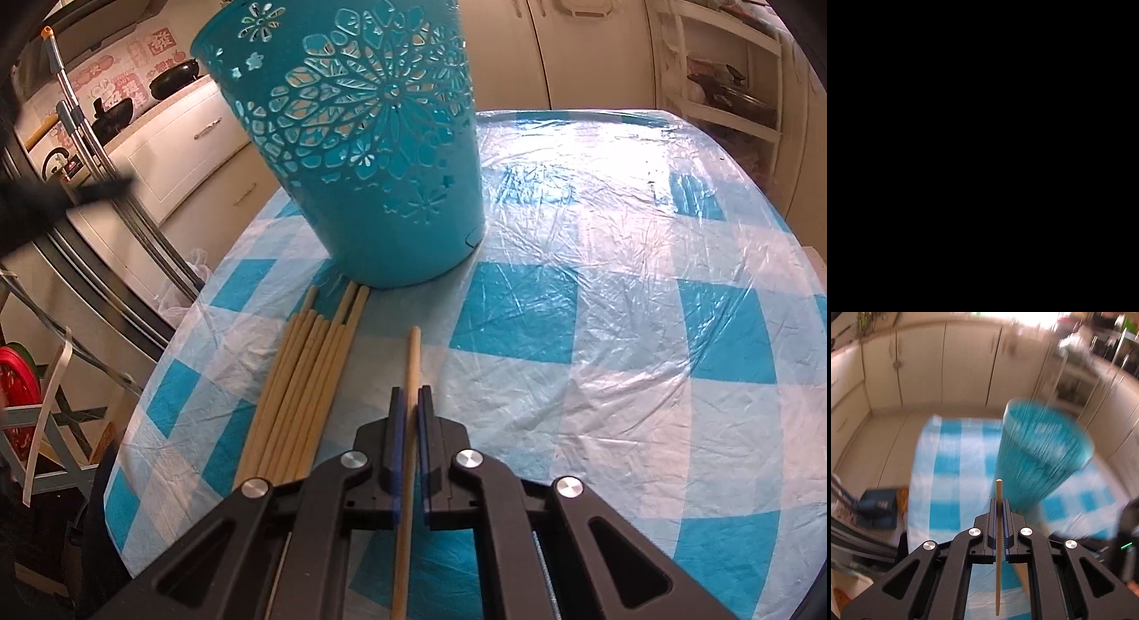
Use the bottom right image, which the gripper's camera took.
**Quick check: how far is the teal cut-out basket at (1043, 459) from the blue box at (877, 509)?**
Approximately 21.9 in.

**Tell me the distance from the viewpoint to the blue box at (877, 509).**
Approximately 16.2 in.

**Please give distance of the surface at (947, 417) from the surface at (937, 542).**
Approximately 41.3 in.

**Let me check the distance from the surface at (1081, 485) to the surface at (936, 474).**
Approximately 14.3 in.

**Of the surface at (1067, 448) and the teal cut-out basket at (1043, 459), which one is farther from the camera?**
The surface at (1067, 448).

**Work out how far the surface at (936, 474) is from the camera's viewpoint.**
Approximately 11.6 in.

**Which sits closer to the camera, the surface at (905, 428) or the surface at (1081, 485), in this frame?**
The surface at (1081, 485).

